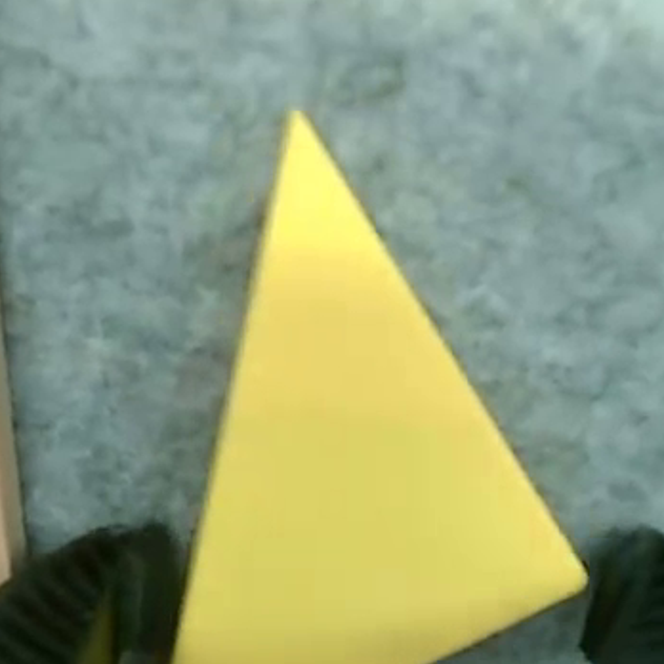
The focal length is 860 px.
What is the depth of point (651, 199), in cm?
9.7
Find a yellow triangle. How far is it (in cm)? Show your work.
Pixel: (376, 535)
Edges: (219, 453), (553, 524)
Size in the image = √((553 - 219)² + (524 - 453)²) = 341 px
Actual size ≈ 4.0 cm
Depth = focal length × actual size / size in the image = 860 × 4.0 / 341 = 10.1 cm
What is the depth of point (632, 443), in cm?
10.9
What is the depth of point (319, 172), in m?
0.09
